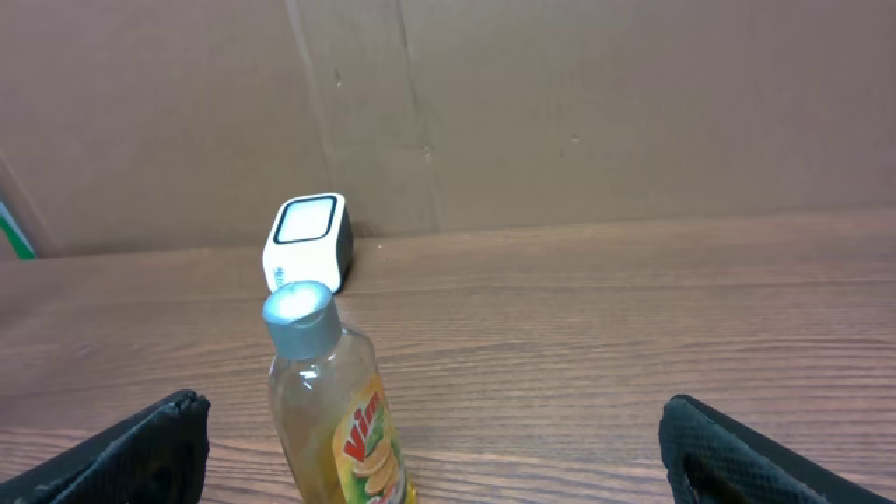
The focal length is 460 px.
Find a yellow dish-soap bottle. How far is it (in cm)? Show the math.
Location: (328, 398)
Endpoints: (273, 416), (382, 384)
Size in pixels = √((382 − 273)² + (416 − 384)²) = 114 px
Real size ≈ 5.4 cm
Distance from the camera = focal length × real size ÷ size in pixels = 460 × 5.4 ÷ 114 = 21.8 cm
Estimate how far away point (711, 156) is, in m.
0.54
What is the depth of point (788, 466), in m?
0.06
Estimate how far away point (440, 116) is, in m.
0.59
